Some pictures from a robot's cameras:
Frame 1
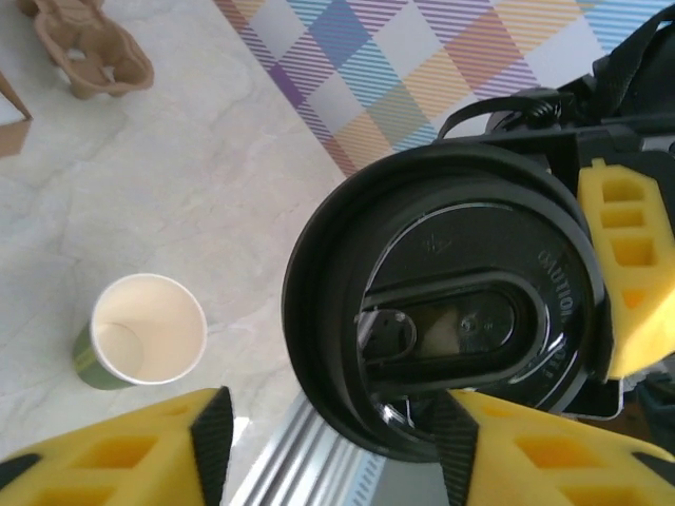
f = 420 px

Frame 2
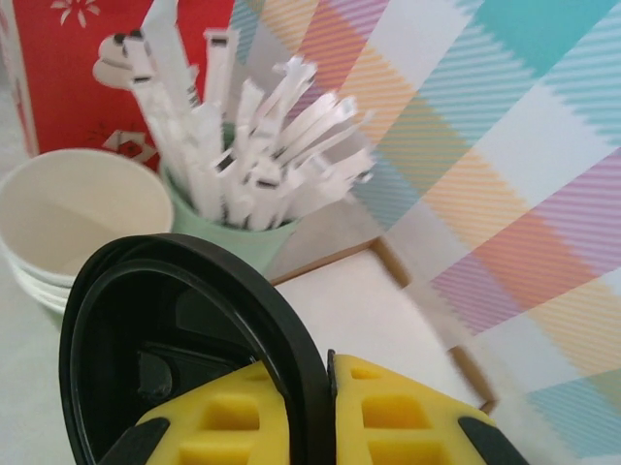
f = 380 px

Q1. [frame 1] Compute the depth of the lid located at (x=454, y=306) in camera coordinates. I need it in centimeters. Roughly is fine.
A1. 11

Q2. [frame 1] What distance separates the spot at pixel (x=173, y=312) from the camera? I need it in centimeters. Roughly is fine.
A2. 36

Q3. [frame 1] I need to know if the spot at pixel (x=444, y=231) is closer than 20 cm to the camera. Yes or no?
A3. yes

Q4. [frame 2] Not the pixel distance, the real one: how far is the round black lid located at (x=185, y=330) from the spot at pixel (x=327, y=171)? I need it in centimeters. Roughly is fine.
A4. 13

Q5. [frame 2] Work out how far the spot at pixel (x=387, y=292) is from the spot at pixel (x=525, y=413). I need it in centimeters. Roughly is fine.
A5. 23

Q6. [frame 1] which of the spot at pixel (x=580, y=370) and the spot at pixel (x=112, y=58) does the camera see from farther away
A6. spot at pixel (x=112, y=58)

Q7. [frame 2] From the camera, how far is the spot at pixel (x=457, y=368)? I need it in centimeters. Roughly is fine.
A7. 39

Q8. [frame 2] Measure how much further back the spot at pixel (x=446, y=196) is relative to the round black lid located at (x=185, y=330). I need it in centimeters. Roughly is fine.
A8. 34

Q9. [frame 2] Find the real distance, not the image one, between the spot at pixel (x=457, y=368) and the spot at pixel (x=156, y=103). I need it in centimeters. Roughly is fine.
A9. 37

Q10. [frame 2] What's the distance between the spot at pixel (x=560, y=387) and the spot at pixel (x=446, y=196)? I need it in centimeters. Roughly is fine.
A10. 25

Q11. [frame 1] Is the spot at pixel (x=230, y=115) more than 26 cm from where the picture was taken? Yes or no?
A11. yes

